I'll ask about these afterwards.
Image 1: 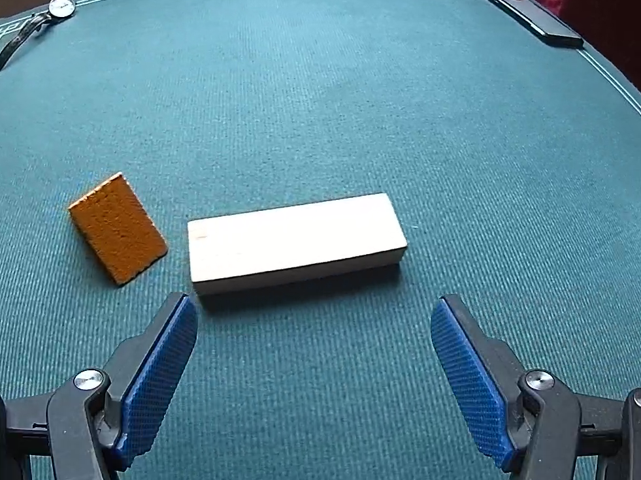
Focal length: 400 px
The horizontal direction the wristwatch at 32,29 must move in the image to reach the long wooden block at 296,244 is right.
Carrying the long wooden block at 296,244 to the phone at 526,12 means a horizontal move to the right in the frame.
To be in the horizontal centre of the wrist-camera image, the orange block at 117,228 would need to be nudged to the right.
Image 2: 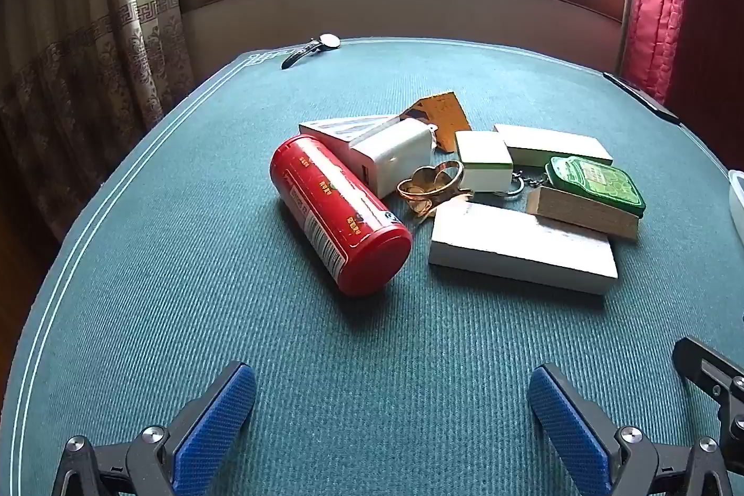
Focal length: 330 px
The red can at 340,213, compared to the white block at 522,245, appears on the left side in the image.
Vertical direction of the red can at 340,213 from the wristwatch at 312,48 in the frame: down
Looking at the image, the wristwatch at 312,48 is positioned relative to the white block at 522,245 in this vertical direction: up.
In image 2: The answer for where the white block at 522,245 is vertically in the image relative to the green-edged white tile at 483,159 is down.
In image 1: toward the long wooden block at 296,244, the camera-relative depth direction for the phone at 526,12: closer
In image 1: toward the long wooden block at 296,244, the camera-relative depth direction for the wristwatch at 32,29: closer
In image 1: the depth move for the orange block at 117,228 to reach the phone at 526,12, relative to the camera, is farther
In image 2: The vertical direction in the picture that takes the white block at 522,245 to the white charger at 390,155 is up.
